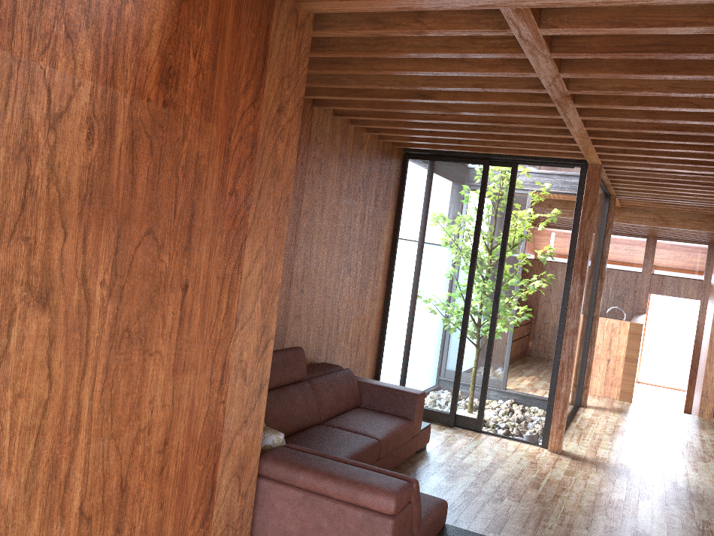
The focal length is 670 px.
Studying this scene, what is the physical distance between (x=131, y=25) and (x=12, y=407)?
39.0 inches

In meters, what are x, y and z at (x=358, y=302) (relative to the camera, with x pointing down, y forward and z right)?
(0.28, 5.39, 0.01)

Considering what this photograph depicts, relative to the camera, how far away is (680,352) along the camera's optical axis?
463 inches

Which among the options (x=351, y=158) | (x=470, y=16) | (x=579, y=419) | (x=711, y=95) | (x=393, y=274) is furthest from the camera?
(x=579, y=419)

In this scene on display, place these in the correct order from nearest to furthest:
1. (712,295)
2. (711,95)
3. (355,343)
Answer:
1. (711,95)
2. (355,343)
3. (712,295)

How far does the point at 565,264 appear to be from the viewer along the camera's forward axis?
1048cm

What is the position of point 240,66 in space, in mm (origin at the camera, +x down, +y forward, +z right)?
(-653, 2165, -379)

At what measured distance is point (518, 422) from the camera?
6589mm

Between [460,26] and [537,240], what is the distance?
28.2ft

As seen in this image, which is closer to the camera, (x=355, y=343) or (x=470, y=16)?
(x=470, y=16)

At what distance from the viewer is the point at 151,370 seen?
197 cm

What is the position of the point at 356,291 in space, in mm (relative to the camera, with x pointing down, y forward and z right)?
(186, 5329, -3)

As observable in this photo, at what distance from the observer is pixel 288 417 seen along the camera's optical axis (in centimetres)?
380

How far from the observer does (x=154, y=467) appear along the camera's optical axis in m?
2.04

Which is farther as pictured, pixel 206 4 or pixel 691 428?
pixel 691 428

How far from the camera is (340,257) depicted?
497 cm

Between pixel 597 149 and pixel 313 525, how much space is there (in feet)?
11.0

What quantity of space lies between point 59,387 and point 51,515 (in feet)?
1.09

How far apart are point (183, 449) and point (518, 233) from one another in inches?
200

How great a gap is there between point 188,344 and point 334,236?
2.79 metres

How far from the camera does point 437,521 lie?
9.84 ft

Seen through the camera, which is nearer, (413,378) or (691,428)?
(413,378)

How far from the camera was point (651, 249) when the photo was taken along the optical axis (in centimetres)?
997
